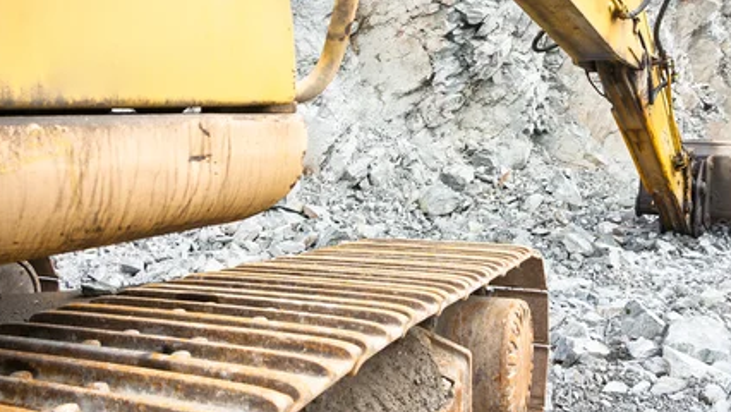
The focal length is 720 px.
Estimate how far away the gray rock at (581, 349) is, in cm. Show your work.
Edge pixels: (553, 351), (610, 351)
Real span ≈ 27.9 cm
Span in the image = 610 - 553 = 57 px
Distance from the camera = focal length · real span / span in the image = 720 · 27.9 / 57 = 352.4 cm
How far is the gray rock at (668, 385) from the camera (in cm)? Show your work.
Edge pixels: (650, 388), (687, 385)
Real span ≈ 16.2 cm
Span in the image = √((687 - 650)² + (388 - 385)²) = 37 px
Distance from the camera = focal length · real span / span in the image = 720 · 16.2 / 37 = 315.2 cm
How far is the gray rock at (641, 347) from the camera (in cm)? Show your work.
Edge pixels: (627, 353), (657, 343)
Real span ≈ 15.4 cm
Span in the image = √((657 - 627)² + (353 - 343)²) = 32 px
Distance from the camera = focal length · real span / span in the image = 720 · 15.4 / 32 = 346.5 cm
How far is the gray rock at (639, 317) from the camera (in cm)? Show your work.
Edge pixels: (618, 324), (666, 324)
Real span ≈ 25.4 cm
Span in the image = 666 - 618 = 48 px
Distance from the camera = focal length · real span / span in the image = 720 · 25.4 / 48 = 381.0 cm
